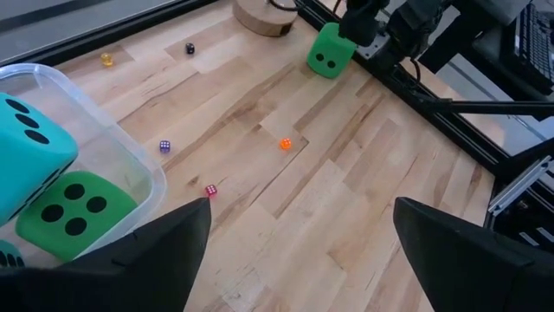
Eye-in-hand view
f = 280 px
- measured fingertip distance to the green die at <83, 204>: 259 mm
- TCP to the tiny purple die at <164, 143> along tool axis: 290 mm
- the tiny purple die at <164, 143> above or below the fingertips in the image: Above
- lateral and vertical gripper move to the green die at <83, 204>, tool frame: 201 mm to the left; 80 mm down
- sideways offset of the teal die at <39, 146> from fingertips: 186 mm to the left
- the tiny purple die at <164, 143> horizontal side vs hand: Left
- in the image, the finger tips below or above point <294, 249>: Above
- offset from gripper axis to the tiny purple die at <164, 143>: 176 mm to the left; 62 mm down
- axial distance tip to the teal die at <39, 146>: 97 mm
